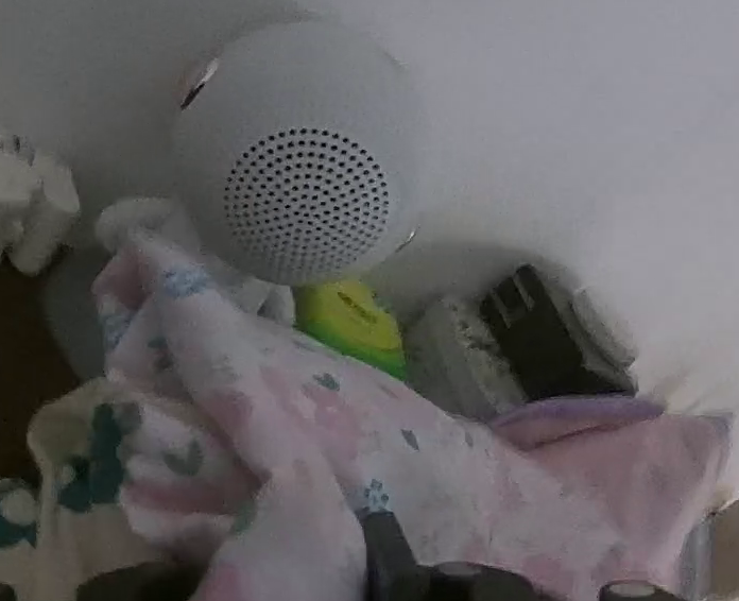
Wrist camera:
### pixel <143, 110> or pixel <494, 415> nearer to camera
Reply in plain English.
Looks like pixel <143, 110>.

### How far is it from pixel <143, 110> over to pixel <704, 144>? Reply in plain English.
It comes to 23.1 cm.

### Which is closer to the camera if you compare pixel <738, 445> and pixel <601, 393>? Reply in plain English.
Looks like pixel <601, 393>.

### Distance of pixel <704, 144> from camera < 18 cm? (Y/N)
N

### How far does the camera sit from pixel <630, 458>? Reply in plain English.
It's about 28.0 cm away.

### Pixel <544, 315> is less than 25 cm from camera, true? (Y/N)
N

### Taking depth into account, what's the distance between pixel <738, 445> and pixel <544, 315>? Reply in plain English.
My estimate is 26.7 cm.

